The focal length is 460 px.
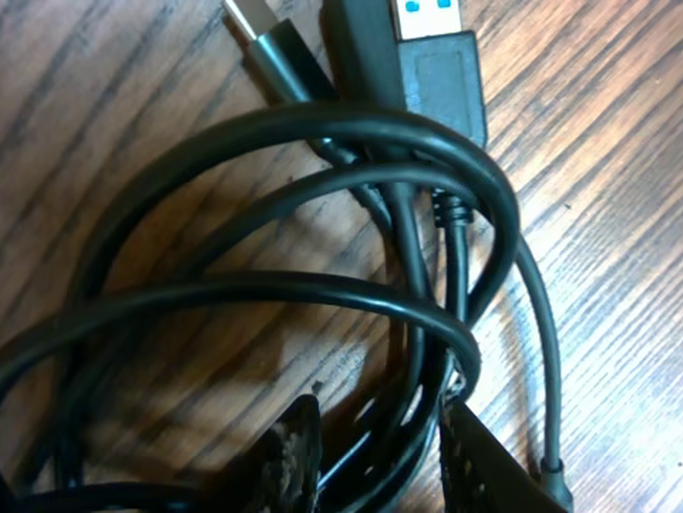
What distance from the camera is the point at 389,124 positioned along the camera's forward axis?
71 mm

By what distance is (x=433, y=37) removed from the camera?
8.4 centimetres

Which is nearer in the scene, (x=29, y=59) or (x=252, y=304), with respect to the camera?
(x=29, y=59)

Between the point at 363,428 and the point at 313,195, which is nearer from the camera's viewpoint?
the point at 313,195

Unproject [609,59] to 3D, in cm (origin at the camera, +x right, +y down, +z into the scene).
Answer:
(6.2, -4.6, 10.1)

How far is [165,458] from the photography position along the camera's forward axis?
0.11 meters

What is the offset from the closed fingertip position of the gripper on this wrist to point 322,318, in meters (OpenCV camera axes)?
(-0.013, -0.020, 0.010)

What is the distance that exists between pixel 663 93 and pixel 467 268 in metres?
0.07

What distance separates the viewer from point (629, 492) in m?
0.16

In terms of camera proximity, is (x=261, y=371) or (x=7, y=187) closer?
(x=7, y=187)

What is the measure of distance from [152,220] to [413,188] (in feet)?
0.16

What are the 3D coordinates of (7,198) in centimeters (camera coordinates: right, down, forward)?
(-5.6, -1.0, 8.4)

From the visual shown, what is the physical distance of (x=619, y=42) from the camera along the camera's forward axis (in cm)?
10.0

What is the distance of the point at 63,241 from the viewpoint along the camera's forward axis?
0.288 ft

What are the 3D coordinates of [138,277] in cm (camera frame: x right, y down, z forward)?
(-3.9, 0.4, 9.3)

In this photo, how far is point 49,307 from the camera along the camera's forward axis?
91 mm

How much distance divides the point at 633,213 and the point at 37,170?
0.13m

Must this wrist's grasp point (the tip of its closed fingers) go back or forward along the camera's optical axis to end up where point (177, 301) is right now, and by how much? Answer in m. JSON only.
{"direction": "back", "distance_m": 0.019}

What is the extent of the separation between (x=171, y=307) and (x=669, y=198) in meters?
0.13

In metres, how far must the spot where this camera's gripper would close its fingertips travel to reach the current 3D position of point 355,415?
0.02

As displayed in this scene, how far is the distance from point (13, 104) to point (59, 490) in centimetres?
7.3

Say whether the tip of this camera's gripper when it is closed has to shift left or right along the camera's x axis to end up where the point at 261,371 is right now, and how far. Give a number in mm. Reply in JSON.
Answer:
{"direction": "left", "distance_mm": 26}

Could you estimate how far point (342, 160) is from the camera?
0.287 feet

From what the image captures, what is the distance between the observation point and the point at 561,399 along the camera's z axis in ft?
0.44
